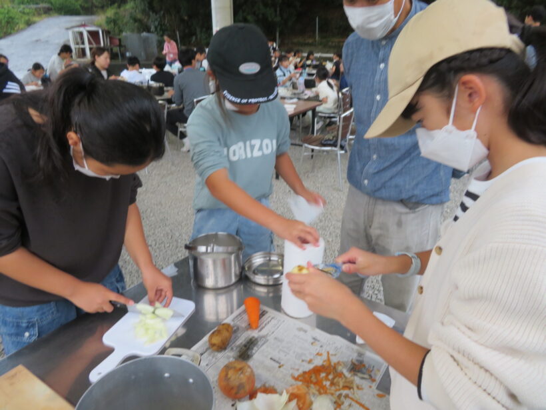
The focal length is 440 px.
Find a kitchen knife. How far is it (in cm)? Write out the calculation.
Location: (136, 311)
Endpoints: (110, 302), (184, 315)
Apparent span = √((184 − 110)² + (315 − 302)²) = 75 px
Physical span ≈ 19.4 cm
Depth = focal length × physical span ÷ apparent span = 440 × 19.4 ÷ 75 = 113.8 cm
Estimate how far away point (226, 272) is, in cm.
124.3
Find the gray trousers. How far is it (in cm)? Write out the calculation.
Location: (389, 237)
Endpoints: (350, 185), (410, 308)
Apparent span = √((410 − 350)² + (308 − 185)²) = 137 px
Physical span ≈ 47.8 cm
Depth = focal length × physical span ÷ apparent span = 440 × 47.8 ÷ 137 = 153.5 cm
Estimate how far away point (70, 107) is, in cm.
94.9
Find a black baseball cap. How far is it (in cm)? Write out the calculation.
Location: (242, 64)
Endpoints: (227, 26), (259, 103)
Apparent span = √((259 − 227)² + (103 − 26)²) = 83 px
Physical span ≈ 24.3 cm
Depth = focal length × physical span ÷ apparent span = 440 × 24.3 ÷ 83 = 128.8 cm
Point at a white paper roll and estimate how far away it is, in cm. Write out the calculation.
Location: (289, 265)
Endpoints: (290, 315), (305, 245)
Apparent span = √((305 − 290)² + (315 − 245)²) = 72 px
Physical span ≈ 17.9 cm
Depth = focal length × physical span ÷ apparent span = 440 × 17.9 ÷ 72 = 109.4 cm
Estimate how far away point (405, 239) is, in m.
1.51
